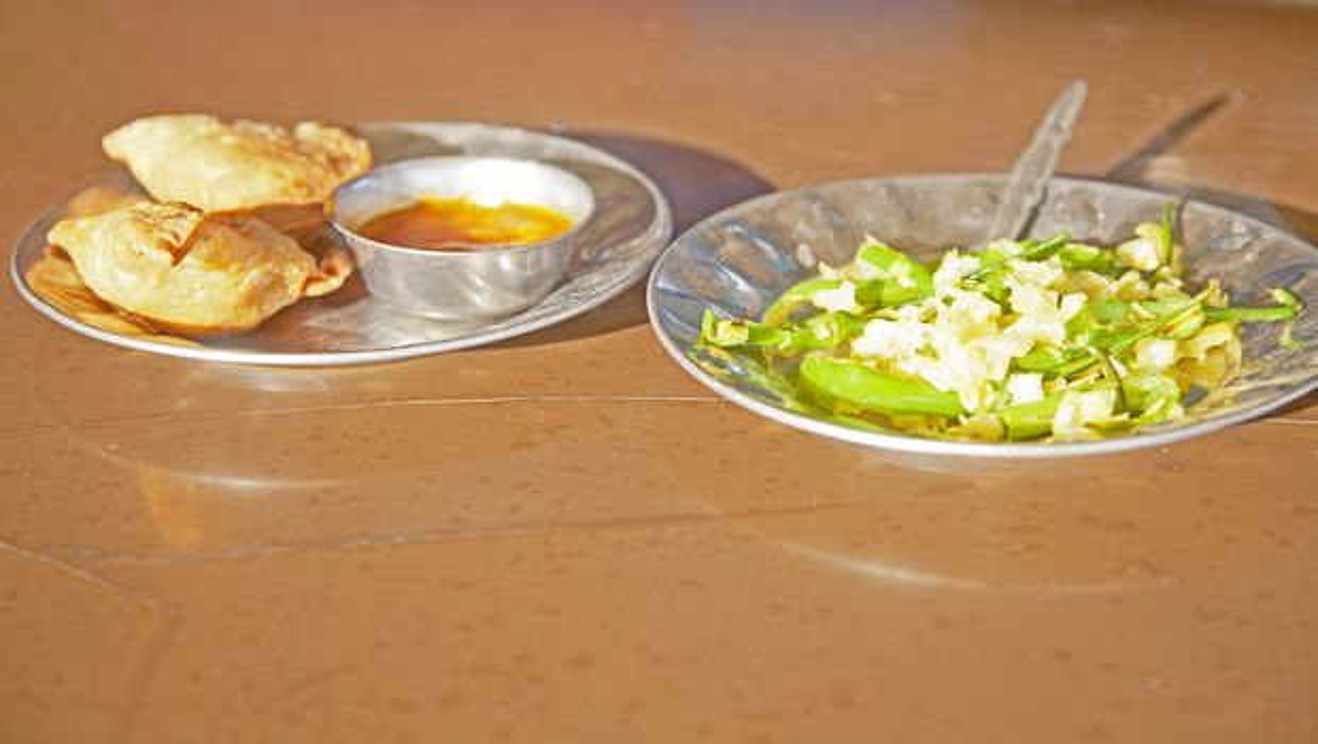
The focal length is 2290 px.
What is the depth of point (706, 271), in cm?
74.1
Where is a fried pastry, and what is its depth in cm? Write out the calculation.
Pixel: (194, 266)
Endpoints: (47, 239), (341, 285)
Span in the image = √((341 − 47)² + (285 − 239)²) = 298 px
Real span ≈ 9.3 cm
Distance from the camera = focal length × real span ÷ span in the image = 2290 × 9.3 ÷ 298 = 71.5 cm
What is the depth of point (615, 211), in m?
0.822
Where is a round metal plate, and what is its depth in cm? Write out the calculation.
Pixel: (387, 326)
Endpoints: (56, 319), (668, 211)
Span in the image = √((668 − 56)² + (319 − 211)²) = 621 px
Real span ≈ 20.6 cm
Distance from the camera = focal length × real span ÷ span in the image = 2290 × 20.6 ÷ 621 = 76.0 cm
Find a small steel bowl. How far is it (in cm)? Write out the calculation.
Pixel: (462, 266)
Endpoints: (345, 239), (579, 232)
Span in the image = √((579 − 345)² + (239 − 232)²) = 234 px
Real span ≈ 7.5 cm
Distance from the camera = focal length × real span ÷ span in the image = 2290 × 7.5 ÷ 234 = 73.4 cm
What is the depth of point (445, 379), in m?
0.721
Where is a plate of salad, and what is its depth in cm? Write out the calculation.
Pixel: (993, 315)
Endpoints: (649, 302), (1312, 328)
Span in the image = √((1312 − 649)² + (328 − 302)²) = 664 px
Real span ≈ 20.3 cm
Distance from the camera = focal length × real span ÷ span in the image = 2290 × 20.3 ÷ 664 = 70.0 cm
